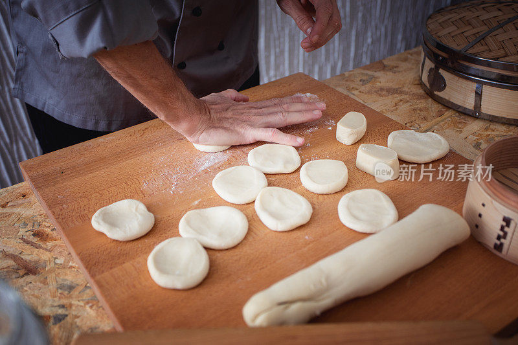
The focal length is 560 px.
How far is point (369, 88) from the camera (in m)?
1.03
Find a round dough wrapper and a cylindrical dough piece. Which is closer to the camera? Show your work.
Round dough wrapper: pixel (215, 226), depth: about 70.1 cm
Cylindrical dough piece: pixel (359, 268), depth: about 60.3 cm
Compare the depths: 60.3 < 70.1
Closer to the camera: cylindrical dough piece
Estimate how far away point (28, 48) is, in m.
0.92
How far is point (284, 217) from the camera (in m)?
0.70
